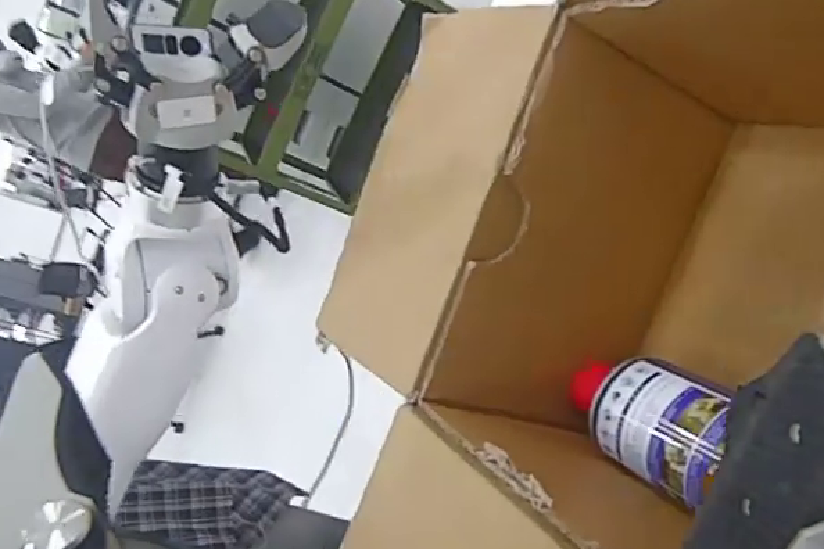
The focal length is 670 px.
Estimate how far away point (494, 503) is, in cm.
29.7
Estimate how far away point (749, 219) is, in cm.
39.2
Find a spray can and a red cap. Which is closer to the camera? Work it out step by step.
Spray can: pixel (655, 417), depth ≈ 35.0 cm
Red cap: pixel (587, 381), depth ≈ 41.8 cm
Comparison: 35.0 < 41.8
Closer: spray can
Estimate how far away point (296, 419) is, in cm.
224.4
